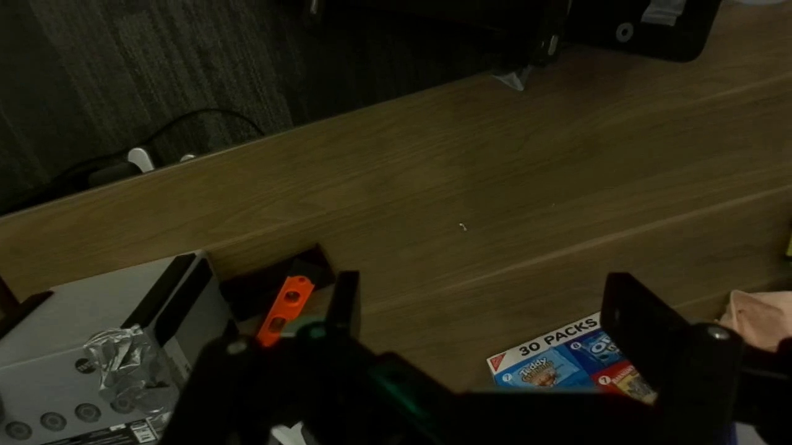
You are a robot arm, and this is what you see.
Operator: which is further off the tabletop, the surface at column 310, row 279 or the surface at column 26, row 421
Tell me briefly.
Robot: It's the surface at column 26, row 421.
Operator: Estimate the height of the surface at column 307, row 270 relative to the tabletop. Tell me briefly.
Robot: Its height is 3.7cm.
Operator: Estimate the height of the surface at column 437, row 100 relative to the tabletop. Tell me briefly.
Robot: Its height is 0.0cm.
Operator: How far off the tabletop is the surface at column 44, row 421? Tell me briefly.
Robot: It's 21.0cm up.
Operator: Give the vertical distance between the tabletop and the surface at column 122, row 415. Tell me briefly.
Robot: It's 21.1cm up.
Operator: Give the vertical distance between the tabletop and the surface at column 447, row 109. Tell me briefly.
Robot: It's 0.0cm up.
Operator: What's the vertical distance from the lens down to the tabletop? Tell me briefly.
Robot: It's 60.7cm up.
